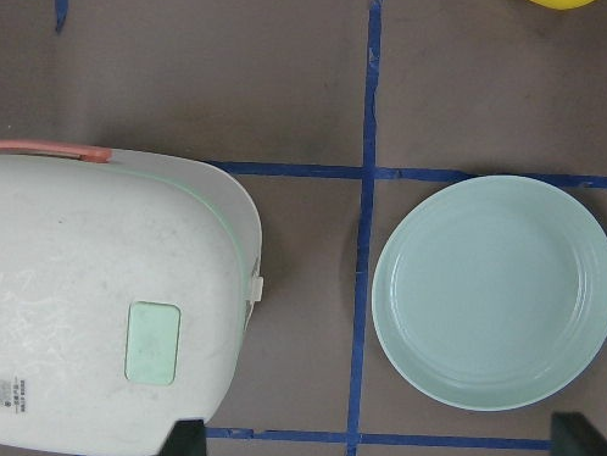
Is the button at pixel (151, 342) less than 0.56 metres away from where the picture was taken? Yes.
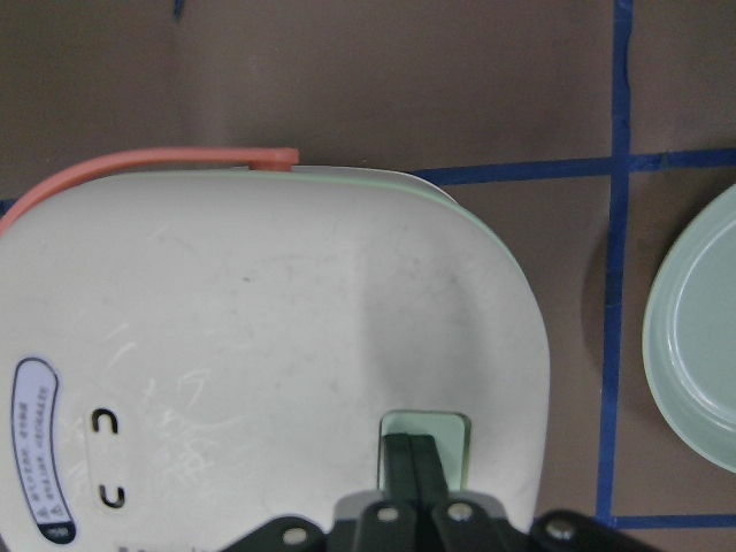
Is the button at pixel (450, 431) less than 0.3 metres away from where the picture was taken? Yes.
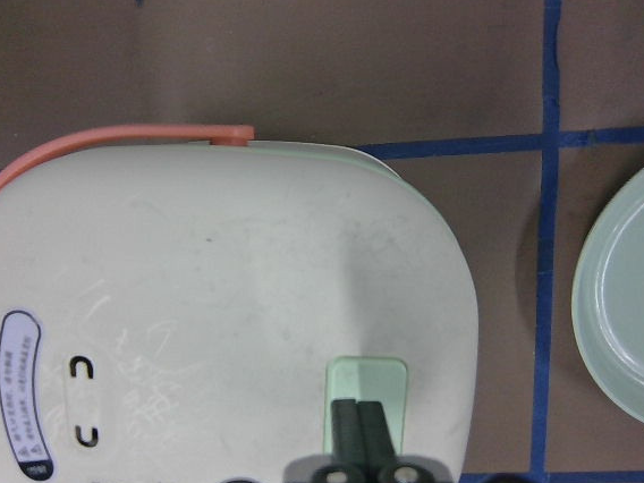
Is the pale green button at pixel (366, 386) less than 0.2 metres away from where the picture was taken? Yes.
